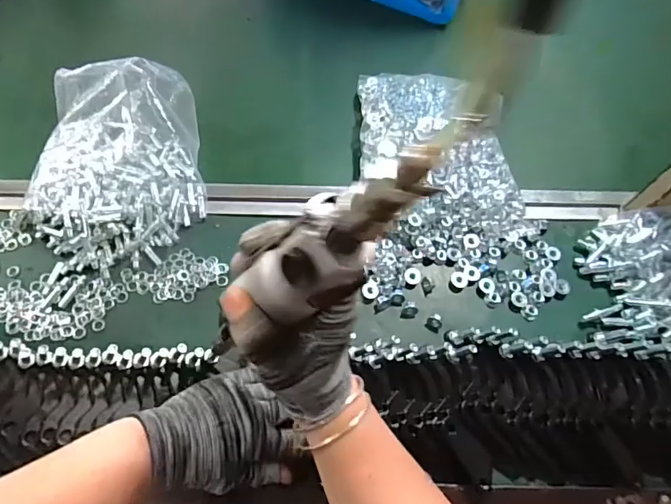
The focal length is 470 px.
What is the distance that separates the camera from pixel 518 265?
1.753 feet

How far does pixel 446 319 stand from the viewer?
0.508 meters

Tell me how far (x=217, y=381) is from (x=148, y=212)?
21.1 cm

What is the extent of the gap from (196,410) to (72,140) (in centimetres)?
33.8

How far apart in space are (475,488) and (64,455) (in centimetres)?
33.0

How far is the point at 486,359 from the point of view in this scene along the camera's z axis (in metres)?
0.471

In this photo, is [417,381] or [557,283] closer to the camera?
[417,381]

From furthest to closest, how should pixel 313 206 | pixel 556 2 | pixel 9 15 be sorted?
pixel 556 2
pixel 9 15
pixel 313 206

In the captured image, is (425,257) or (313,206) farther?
(425,257)

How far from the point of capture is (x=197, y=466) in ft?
1.247

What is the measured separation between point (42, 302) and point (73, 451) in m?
0.206

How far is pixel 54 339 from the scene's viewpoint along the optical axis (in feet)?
1.544

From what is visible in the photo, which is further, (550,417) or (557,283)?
(557,283)

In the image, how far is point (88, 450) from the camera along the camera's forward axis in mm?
343

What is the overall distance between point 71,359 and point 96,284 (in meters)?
0.090

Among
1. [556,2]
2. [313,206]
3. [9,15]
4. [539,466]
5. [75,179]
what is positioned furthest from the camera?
[556,2]

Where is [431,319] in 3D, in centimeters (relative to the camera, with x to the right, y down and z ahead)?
(9.9, 6.7, 50.5)

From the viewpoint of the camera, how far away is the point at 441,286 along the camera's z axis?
1.710ft

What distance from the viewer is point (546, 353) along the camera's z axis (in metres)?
0.463

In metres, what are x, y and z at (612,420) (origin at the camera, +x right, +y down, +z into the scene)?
(0.251, 0.150, 0.460)

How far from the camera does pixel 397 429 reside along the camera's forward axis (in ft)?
1.460

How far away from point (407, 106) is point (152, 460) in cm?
46.9

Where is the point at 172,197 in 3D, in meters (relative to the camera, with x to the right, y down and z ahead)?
(-0.187, -0.065, 0.525)
